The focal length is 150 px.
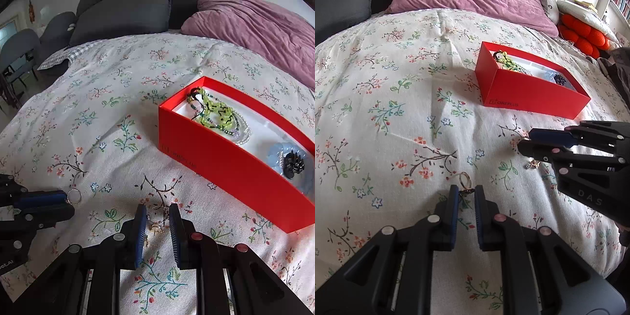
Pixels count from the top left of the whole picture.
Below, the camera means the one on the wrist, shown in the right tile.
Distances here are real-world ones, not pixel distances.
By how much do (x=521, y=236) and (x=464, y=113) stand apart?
136 millimetres

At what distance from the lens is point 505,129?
16.7cm

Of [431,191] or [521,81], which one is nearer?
[431,191]

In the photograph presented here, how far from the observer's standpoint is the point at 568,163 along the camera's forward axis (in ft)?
0.332

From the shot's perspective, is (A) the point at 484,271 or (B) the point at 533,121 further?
(B) the point at 533,121

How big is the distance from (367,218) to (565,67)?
1.806 ft

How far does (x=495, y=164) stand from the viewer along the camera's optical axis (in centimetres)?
14.6

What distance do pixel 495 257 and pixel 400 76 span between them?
0.240 metres

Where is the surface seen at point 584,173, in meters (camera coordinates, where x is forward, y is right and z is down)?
(0.084, 0.080, 0.012)

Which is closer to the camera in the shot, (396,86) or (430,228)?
(430,228)

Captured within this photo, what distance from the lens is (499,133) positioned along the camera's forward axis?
0.163 meters

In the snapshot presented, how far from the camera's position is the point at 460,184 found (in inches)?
4.97

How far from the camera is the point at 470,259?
99 millimetres

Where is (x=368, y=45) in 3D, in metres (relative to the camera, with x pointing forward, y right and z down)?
(0.205, -0.239, -0.260)

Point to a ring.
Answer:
(465, 184)

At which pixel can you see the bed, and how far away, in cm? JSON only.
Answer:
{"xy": [374, 109], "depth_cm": 13.9}

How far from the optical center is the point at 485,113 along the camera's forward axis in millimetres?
171

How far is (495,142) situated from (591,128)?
0.355 ft

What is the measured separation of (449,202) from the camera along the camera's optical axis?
9.4 cm
